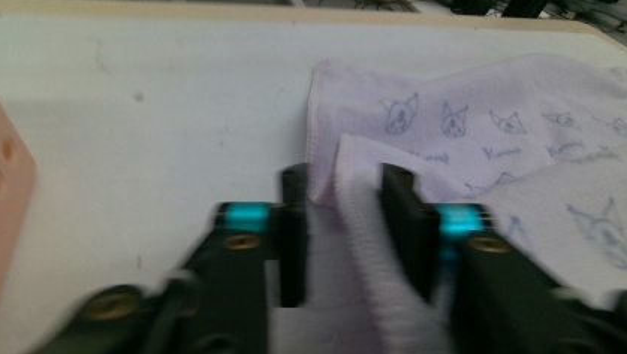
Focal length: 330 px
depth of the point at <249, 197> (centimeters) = 15.2
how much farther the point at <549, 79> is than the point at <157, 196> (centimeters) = 12.5
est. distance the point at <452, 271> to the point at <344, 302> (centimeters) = 6.3
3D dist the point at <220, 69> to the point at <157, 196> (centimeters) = 10.6
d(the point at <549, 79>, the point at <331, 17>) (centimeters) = 19.5
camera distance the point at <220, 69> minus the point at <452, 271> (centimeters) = 13.7
